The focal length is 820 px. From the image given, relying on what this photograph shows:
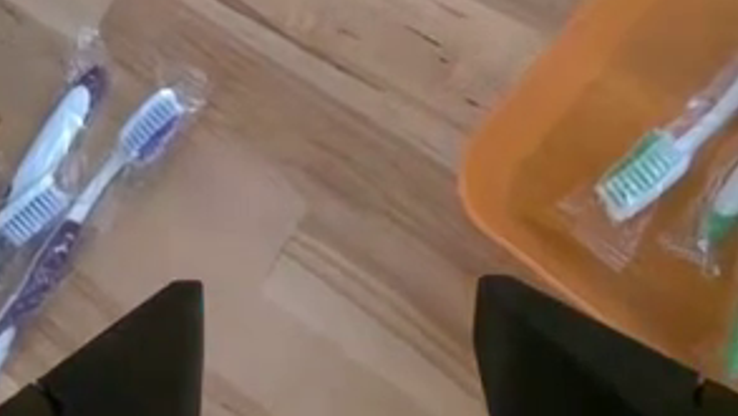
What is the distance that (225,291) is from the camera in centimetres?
30.9

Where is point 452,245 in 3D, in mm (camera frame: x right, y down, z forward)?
(28, 13, 296)

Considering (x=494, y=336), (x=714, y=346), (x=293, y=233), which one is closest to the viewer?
(x=494, y=336)

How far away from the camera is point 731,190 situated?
10.70 inches

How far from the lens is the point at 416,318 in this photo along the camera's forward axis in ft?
0.972

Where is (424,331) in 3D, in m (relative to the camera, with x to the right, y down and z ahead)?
(0.019, 0.043, 0.296)

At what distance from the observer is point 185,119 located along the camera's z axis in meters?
0.317

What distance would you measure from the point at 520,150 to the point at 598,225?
36mm

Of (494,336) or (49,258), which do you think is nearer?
(494,336)

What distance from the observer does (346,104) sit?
307 millimetres

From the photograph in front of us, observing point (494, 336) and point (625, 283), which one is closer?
point (494, 336)

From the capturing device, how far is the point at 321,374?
301mm

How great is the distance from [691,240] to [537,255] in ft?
0.157

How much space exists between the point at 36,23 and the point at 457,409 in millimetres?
231

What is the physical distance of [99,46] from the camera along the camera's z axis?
1.070 feet

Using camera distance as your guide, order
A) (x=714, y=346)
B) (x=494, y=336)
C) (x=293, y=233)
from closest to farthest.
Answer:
1. (x=494, y=336)
2. (x=714, y=346)
3. (x=293, y=233)

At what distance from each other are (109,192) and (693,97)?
8.54 inches

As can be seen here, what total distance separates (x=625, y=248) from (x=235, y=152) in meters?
0.143

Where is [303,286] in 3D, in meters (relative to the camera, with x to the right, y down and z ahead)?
(-0.025, 0.029, 0.304)

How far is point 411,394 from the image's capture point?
295mm

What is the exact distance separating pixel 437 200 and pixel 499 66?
5.3cm

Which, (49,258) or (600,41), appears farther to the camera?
(49,258)

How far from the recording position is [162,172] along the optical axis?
1.041ft
